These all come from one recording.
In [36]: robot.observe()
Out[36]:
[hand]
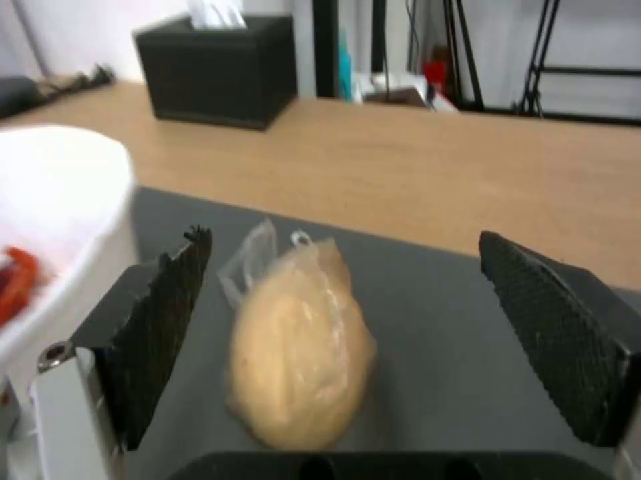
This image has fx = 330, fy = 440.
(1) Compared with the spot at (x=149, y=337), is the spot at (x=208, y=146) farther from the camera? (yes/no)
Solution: Yes
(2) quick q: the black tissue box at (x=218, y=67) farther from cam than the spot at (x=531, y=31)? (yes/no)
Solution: No
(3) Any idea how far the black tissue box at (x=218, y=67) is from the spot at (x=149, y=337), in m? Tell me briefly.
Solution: About 0.408 m.
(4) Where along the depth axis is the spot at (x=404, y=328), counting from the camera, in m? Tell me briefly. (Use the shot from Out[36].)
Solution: It's 0.207 m away.
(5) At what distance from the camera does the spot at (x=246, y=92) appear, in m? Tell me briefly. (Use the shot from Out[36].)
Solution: Roughly 0.434 m.
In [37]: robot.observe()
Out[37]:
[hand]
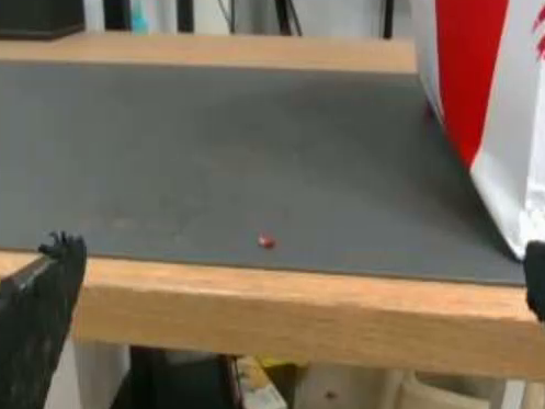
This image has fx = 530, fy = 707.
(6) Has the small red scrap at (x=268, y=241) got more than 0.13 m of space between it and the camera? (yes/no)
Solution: Yes
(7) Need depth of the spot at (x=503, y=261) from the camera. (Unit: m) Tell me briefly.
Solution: About 0.258 m from the camera.
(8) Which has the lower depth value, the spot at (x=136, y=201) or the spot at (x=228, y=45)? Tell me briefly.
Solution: That would be the spot at (x=136, y=201).
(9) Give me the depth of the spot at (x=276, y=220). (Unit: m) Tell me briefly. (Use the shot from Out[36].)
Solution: It's about 0.290 m away.
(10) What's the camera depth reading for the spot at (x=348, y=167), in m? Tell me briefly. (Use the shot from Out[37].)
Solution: Somewhere near 0.356 m.
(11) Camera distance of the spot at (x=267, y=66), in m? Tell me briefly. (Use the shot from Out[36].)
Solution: Somewhere near 0.434 m.
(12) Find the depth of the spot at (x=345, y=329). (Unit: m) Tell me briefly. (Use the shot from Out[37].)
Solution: About 0.238 m.
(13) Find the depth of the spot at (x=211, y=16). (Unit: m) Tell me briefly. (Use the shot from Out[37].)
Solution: It's roughly 1.933 m from the lens.
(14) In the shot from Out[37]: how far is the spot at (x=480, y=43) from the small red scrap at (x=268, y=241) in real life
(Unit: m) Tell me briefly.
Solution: That's roughly 0.122 m.
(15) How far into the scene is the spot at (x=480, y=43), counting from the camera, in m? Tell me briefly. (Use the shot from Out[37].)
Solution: Somewhere near 0.251 m.
